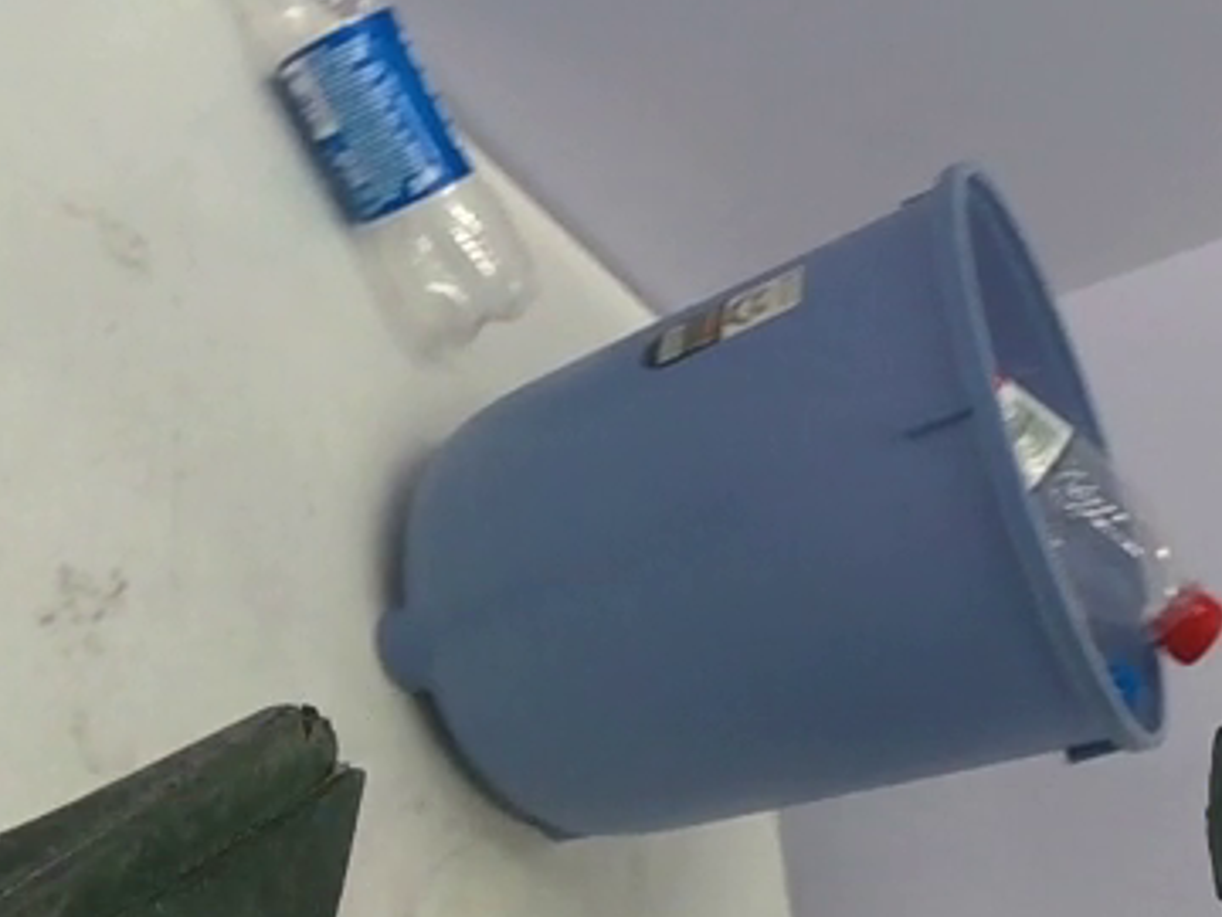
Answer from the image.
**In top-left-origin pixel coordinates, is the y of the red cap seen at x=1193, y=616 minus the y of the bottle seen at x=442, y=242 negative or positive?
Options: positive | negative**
positive

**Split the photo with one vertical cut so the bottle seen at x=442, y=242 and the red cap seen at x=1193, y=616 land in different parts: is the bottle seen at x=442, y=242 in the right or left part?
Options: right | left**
left

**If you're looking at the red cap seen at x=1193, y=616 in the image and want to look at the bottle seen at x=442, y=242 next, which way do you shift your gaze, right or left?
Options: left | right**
left

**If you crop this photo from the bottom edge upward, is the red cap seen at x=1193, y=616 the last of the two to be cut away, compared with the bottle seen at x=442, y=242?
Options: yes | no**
no

